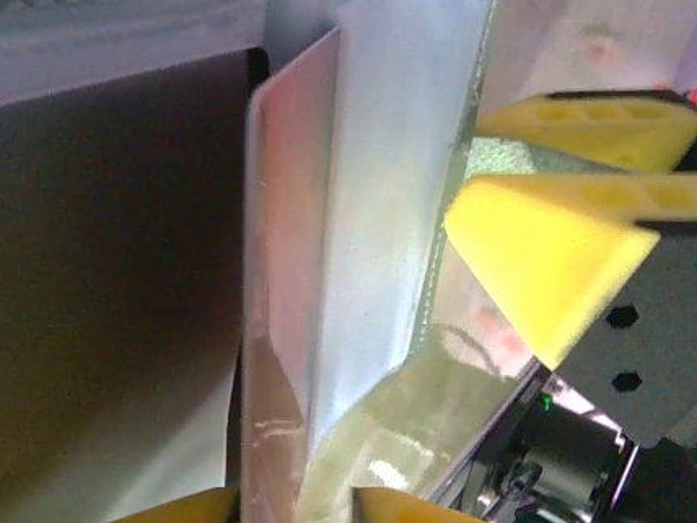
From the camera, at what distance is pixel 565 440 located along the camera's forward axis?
1.475ft

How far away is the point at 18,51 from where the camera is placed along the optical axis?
0.06m

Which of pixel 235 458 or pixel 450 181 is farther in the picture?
pixel 450 181

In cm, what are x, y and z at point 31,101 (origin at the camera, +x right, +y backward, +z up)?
(-3.3, -6.4, 1.7)

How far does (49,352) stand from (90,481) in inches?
1.05

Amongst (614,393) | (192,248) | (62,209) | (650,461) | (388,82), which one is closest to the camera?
(62,209)

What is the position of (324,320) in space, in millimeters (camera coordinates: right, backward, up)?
(-5, -132, -12)

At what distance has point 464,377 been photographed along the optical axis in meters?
0.29

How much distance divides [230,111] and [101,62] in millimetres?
24

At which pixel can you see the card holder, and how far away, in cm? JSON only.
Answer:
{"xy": [398, 132], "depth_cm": 13.0}

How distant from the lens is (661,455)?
1.406 feet

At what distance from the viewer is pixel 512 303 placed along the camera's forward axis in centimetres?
14.1

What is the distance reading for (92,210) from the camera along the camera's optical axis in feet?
0.25

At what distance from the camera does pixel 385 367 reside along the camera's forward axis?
18.2 cm

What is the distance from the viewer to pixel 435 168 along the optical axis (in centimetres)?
15.4

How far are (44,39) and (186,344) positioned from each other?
2.11 inches

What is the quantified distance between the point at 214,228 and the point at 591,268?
73 mm

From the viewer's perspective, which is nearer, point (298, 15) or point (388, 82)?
point (298, 15)
